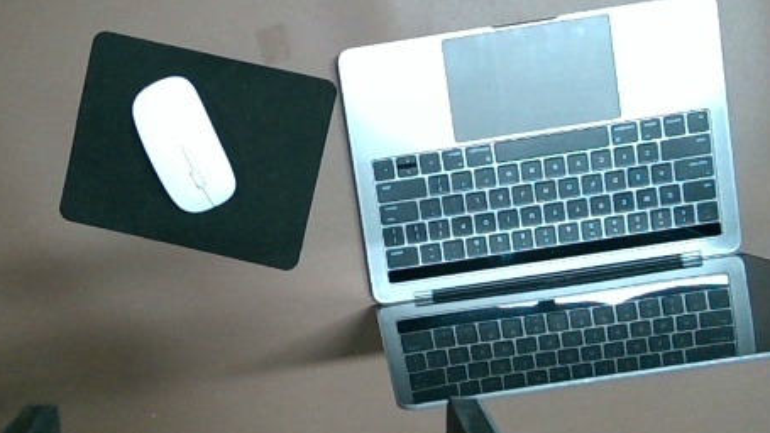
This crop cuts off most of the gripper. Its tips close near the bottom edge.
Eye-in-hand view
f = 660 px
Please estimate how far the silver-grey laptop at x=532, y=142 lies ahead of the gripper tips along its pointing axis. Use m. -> 0.368m
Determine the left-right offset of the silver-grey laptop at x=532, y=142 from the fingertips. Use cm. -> right 19.8cm
